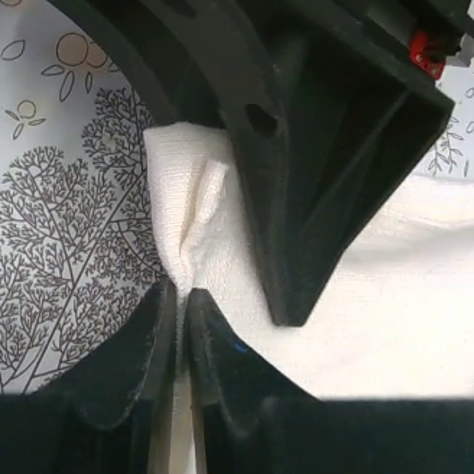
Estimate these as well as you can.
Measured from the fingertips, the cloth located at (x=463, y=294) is 14.6 cm away.
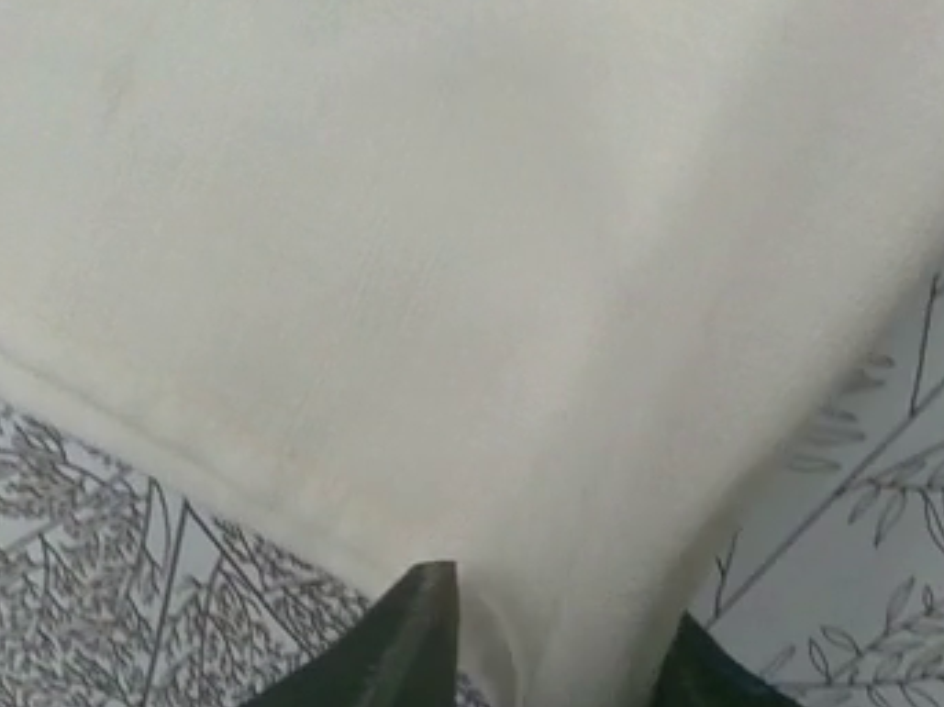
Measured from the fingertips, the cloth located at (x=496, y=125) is 6.5 cm away.
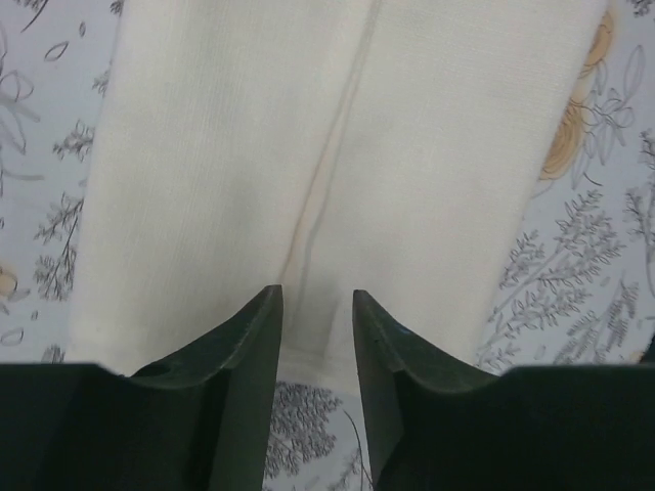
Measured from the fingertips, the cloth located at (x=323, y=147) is 5.8 cm away.
